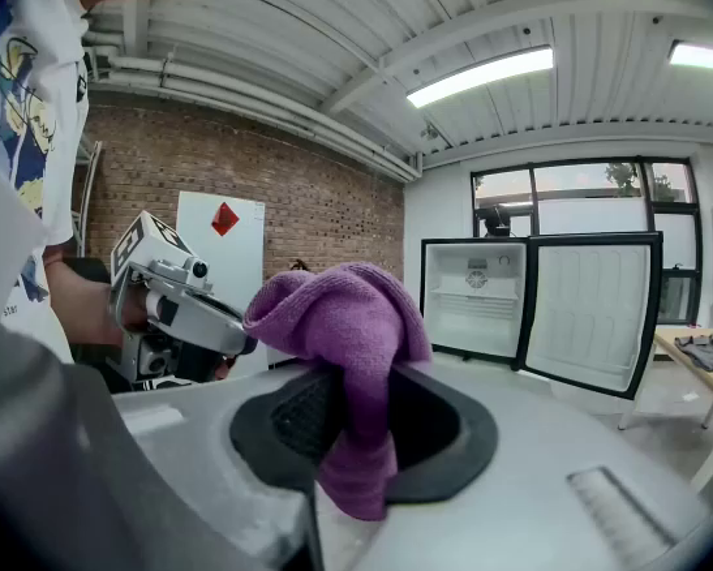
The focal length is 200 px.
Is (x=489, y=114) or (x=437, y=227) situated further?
(x=437, y=227)

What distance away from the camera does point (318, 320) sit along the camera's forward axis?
0.100 m

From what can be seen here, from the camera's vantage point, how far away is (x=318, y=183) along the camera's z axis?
1987 mm

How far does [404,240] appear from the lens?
3.235 m

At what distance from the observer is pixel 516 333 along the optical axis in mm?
588

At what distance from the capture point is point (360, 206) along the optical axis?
2.445 m

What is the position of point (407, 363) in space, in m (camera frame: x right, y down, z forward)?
(0.026, 0.040, 0.097)

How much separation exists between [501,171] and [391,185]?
166.6 cm

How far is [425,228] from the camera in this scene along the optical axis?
294.6 cm

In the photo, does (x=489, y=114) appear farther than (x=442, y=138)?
No

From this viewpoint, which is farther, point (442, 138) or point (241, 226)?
point (442, 138)

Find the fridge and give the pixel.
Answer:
(479,297)

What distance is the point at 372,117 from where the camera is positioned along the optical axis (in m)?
1.789

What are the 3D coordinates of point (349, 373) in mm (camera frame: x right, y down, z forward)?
(-3, 42, 91)

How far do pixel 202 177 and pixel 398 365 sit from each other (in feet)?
6.342

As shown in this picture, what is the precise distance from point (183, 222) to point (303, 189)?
1321 millimetres

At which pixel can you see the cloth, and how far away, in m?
(343,351), 0.092 m

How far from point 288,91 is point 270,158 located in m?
0.727

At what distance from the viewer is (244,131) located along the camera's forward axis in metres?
1.352
